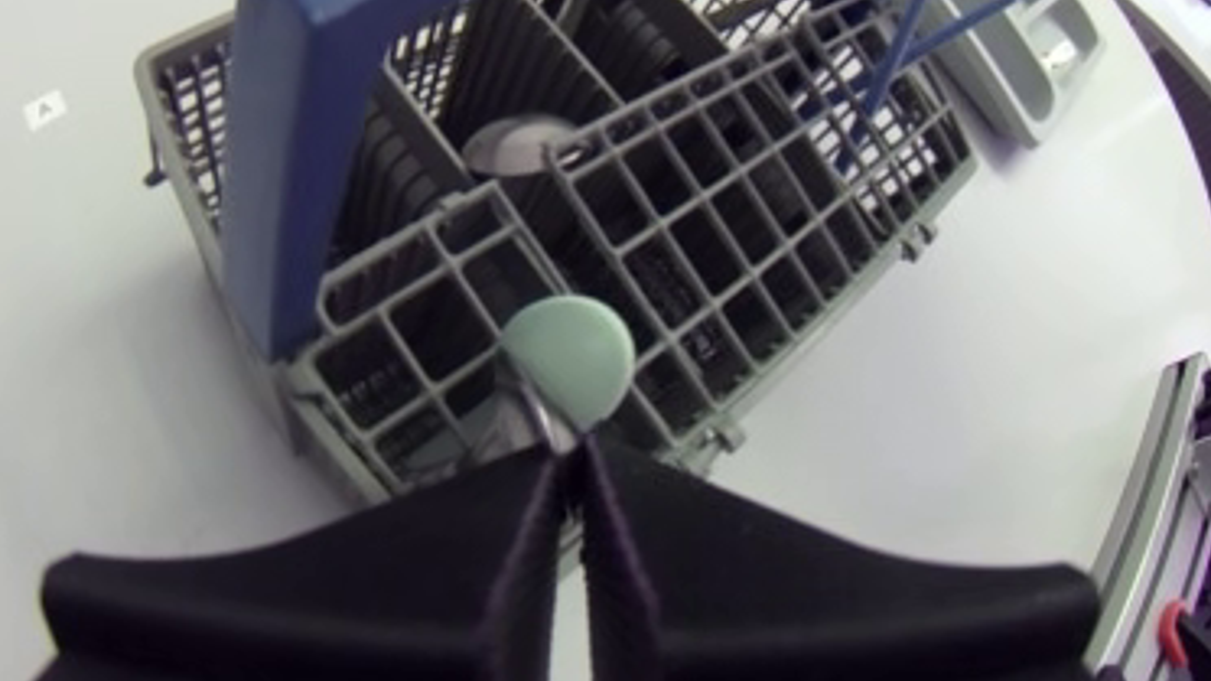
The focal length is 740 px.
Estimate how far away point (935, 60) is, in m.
0.455
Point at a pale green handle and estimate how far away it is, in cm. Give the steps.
Position in the image: (574, 350)
Endpoints: (538, 389), (614, 313)
Size in the image = sqrt((614 - 538)^2 + (389 - 313)^2) = 107 px
Actual size: about 1.7 cm
Depth = focal length * actual size / size in the image = 740 * 1.7 / 107 = 11.8 cm
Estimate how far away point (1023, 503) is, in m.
0.326
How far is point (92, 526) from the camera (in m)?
0.200
